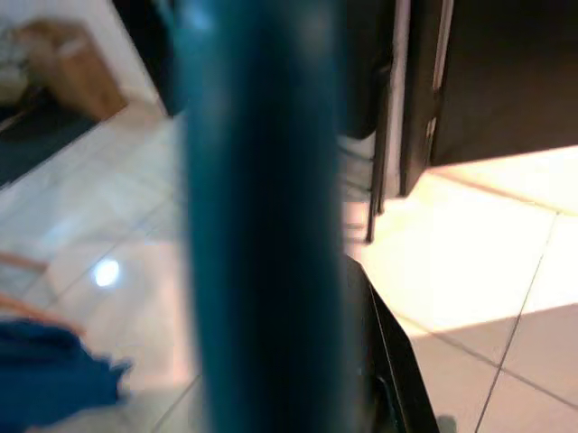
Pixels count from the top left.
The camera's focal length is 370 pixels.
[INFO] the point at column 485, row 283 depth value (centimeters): 98
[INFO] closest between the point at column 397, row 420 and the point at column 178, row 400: point at column 397, row 420
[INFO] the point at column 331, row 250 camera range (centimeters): 7
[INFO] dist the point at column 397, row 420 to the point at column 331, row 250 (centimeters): 3
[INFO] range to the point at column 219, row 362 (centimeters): 6
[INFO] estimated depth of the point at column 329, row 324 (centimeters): 7
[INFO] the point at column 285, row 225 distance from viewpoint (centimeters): 6
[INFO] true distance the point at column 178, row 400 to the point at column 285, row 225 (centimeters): 100
